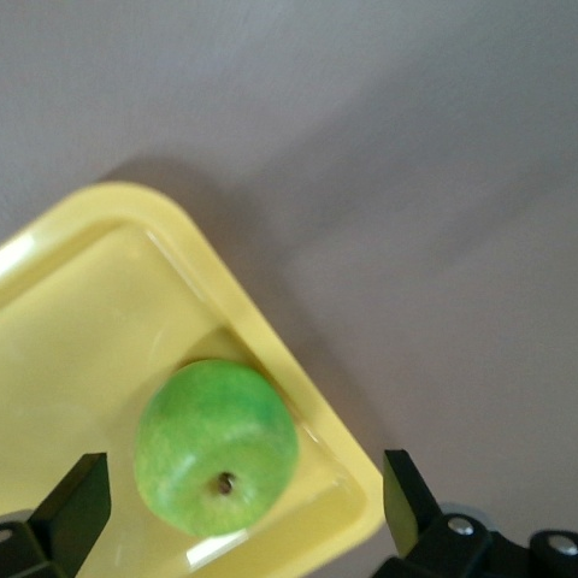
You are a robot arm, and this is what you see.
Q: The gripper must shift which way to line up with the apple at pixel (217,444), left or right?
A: left
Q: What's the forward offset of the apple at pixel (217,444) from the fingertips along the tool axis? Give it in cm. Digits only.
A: 4.2
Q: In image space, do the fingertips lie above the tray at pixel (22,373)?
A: Nope
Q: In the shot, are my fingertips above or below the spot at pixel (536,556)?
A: Above
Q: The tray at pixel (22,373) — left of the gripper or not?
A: Yep
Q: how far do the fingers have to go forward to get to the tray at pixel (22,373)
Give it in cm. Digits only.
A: 8.7
